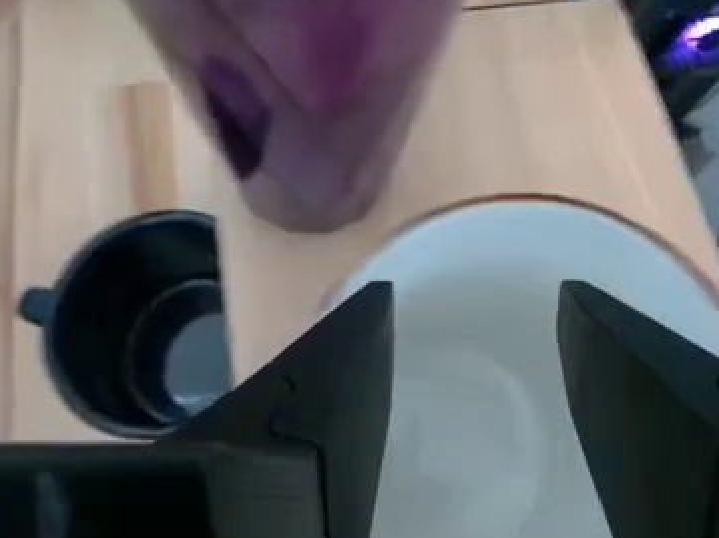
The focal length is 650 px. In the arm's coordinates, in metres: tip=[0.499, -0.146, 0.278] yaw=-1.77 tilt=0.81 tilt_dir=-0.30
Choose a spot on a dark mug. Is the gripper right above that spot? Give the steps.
Dark mug: at (129, 318)
Spot straight below the gripper: (390, 444)
Offset right in the image ≈ -0.144 m
Offset up in the image ≈ 0.061 m
Image right, in the arm's axes = (cos(yaw), sin(yaw)) = (cos(-1.77), sin(-1.77)) = (-0.198, -0.980)
Image up, in the arm's axes = (-sin(yaw), cos(yaw)) = (0.980, -0.198)
Move = offset right × image right + offset up × image up = -0.144 × (-0.198, -0.980) + 0.061 × (0.980, -0.198) = (0.088, 0.129) m
Goal = tip + move = (0.499, -0.146) + (0.088, 0.129) = (0.587, -0.017) m
Length of the move = √(0.088² + 0.129²) = 0.156 m
Lined up (within 0.02 m)? 0.156 ≥ 0.02, so no
